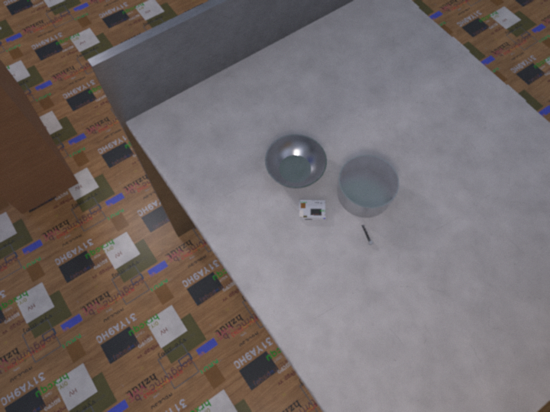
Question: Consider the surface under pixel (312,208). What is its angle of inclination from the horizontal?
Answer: 0°

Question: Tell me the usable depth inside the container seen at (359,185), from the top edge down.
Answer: 4.8 centimeters

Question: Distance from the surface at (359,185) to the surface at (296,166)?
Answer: 13.6 centimeters

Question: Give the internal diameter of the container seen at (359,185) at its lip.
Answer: 11.3 centimeters

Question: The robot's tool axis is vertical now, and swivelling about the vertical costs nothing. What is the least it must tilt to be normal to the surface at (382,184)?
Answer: 1°

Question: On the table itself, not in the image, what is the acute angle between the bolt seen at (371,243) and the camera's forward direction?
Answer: 18°

